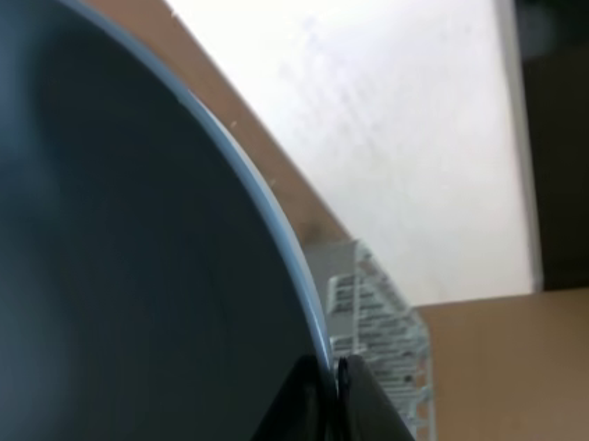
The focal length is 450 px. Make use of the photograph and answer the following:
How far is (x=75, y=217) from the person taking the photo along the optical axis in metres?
0.159

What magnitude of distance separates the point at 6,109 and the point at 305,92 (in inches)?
20.88

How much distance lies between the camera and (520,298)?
1192 millimetres

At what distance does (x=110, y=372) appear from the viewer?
6.58 inches

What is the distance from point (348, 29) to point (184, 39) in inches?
7.97

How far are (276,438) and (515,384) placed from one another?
4.043 ft

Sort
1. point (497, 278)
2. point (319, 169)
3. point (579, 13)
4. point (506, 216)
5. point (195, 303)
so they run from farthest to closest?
point (497, 278)
point (506, 216)
point (319, 169)
point (579, 13)
point (195, 303)

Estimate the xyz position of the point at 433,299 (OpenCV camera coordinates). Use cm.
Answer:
(39.8, 22.6, 126.4)

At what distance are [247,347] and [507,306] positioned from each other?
123.2 cm

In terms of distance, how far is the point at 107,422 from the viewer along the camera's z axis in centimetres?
16.9

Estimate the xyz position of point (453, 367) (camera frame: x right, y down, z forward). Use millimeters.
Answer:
(427, 397, 1185)

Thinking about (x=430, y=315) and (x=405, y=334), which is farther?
(x=430, y=315)

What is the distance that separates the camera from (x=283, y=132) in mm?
722

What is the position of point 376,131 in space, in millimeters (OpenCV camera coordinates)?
(129, -139, 699)

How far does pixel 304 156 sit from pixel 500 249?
0.537 metres

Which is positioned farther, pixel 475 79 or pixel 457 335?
pixel 457 335

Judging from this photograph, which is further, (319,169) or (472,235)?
(472,235)

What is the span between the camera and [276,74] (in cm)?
61.9

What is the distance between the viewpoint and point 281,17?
544 mm

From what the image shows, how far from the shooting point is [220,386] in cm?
14.8

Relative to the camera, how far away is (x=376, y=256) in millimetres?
1060

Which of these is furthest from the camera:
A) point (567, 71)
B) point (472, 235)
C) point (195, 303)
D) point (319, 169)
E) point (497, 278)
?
point (497, 278)

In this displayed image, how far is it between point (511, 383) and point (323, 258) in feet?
2.340
